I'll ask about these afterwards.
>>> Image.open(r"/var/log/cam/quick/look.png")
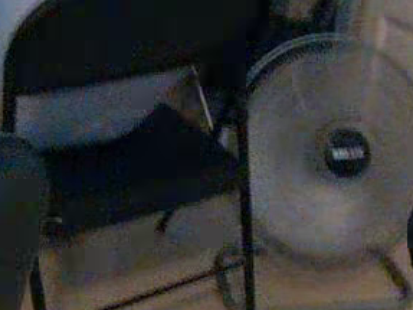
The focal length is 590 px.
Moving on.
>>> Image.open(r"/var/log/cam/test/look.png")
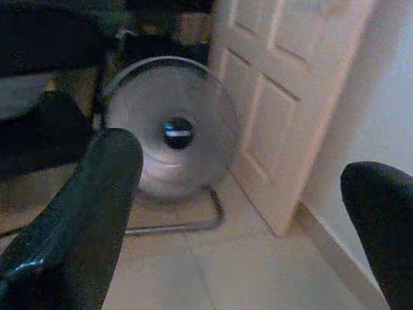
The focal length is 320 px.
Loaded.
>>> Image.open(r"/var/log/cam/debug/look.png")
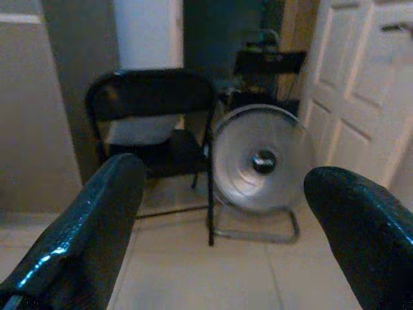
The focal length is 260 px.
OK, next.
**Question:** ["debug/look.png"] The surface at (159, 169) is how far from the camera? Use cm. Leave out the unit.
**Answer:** 88.4

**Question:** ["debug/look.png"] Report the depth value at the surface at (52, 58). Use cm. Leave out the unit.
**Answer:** 78.6

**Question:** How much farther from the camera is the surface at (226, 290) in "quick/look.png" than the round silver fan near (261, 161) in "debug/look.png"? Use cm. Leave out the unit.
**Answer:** 24.3

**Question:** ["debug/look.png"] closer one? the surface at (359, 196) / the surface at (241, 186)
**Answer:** surface at (359, 196)

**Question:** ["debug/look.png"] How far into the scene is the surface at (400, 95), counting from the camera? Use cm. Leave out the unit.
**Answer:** 75.5

